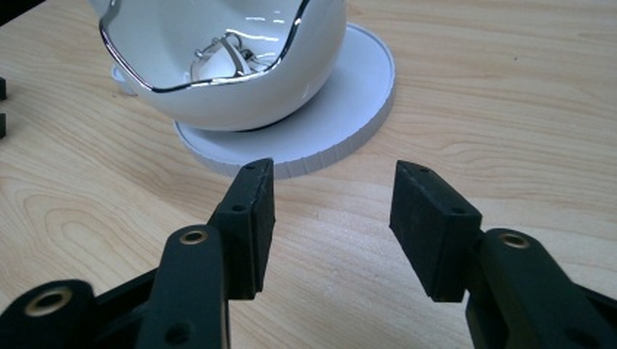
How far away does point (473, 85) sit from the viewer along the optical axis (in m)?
0.22

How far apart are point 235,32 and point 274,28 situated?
0.03 meters

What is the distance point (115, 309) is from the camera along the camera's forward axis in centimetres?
6.2

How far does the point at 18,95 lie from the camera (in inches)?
12.76

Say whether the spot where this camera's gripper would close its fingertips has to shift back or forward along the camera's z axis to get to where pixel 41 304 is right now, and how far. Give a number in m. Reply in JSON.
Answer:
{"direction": "back", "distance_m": 0.060}

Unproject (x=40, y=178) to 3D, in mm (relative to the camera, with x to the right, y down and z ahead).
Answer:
(-205, 3, 240)

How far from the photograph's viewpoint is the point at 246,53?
232 mm

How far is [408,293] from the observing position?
0.14 m

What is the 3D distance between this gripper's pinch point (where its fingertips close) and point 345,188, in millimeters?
74

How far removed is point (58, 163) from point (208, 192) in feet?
0.46

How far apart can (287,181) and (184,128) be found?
88 millimetres

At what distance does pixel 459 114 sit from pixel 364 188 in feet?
0.27

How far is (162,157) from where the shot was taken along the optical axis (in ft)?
0.75

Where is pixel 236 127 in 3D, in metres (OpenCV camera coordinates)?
(-0.040, -0.027, 0.178)

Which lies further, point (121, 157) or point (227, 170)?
point (121, 157)

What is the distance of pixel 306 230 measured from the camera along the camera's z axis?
0.570ft

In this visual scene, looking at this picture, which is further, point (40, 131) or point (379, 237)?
point (40, 131)

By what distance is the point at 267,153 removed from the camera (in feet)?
0.64

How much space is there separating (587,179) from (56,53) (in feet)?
1.67

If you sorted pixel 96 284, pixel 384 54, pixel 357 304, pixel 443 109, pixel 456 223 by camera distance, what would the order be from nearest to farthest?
pixel 456 223 < pixel 357 304 < pixel 96 284 < pixel 443 109 < pixel 384 54

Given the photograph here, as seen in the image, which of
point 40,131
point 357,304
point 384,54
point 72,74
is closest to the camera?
point 357,304

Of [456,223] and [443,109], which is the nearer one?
[456,223]

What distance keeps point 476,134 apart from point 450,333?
117mm

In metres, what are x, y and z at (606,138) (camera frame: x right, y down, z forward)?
(0.166, -0.020, 0.175)

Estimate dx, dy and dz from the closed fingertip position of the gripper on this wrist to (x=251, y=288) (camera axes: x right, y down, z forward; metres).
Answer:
(-0.023, 0.021, -0.036)

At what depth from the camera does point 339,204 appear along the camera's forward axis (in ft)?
0.59

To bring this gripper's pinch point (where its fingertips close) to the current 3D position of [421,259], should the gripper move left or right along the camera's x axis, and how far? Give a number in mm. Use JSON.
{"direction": "right", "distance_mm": 20}
